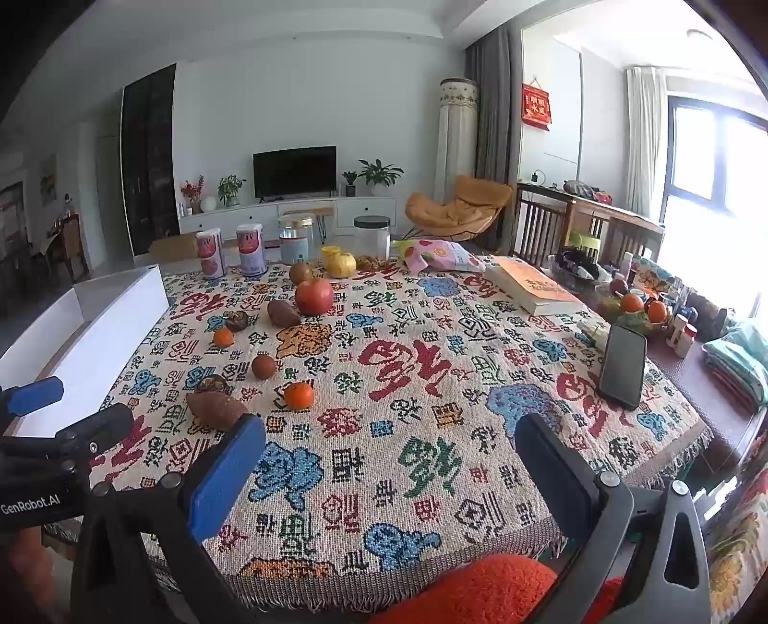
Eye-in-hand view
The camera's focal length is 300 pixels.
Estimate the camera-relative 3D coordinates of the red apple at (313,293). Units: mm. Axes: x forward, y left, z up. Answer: [467, 122, 60]
